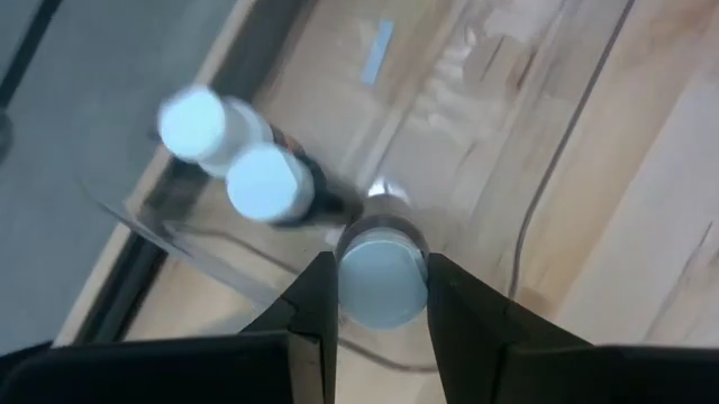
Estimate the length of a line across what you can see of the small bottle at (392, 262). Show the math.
Real span: about 2.4 cm
Opposite edges: (337, 262), (427, 262)
Span in pixels = 427 - 337 = 90 px
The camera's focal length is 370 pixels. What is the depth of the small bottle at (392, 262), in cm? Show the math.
Distance from the camera = focal length * real span / span in pixels = 370 * 2.4 / 90 = 9.9 cm
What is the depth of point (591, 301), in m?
0.20
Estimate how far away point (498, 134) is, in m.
0.21
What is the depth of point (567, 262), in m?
0.20
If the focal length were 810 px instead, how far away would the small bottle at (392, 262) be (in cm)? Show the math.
Distance from the camera = focal length * real span / span in pixels = 810 * 2.4 / 90 = 21.6 cm
